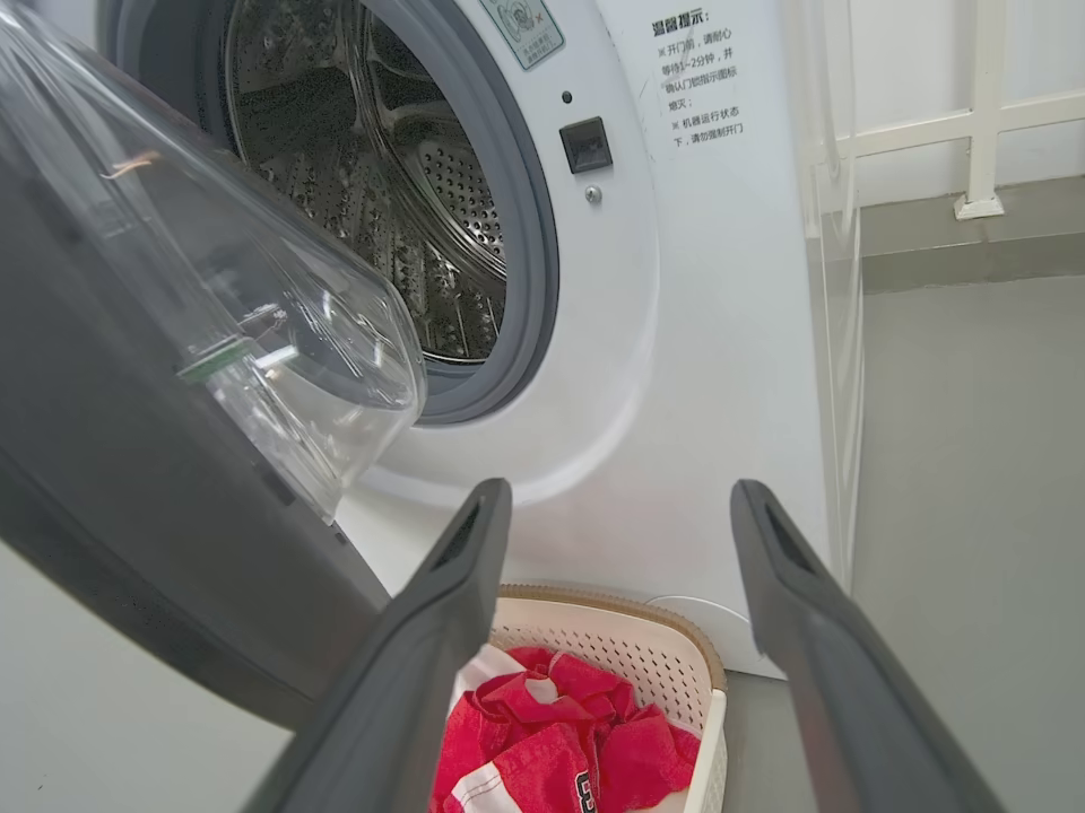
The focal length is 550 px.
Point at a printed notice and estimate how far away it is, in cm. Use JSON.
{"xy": [691, 41], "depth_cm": 21.7}
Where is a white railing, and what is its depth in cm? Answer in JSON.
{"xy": [992, 116], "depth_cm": 92.7}
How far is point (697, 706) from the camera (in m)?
0.49
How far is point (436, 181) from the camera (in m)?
0.78
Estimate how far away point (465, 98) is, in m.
0.28
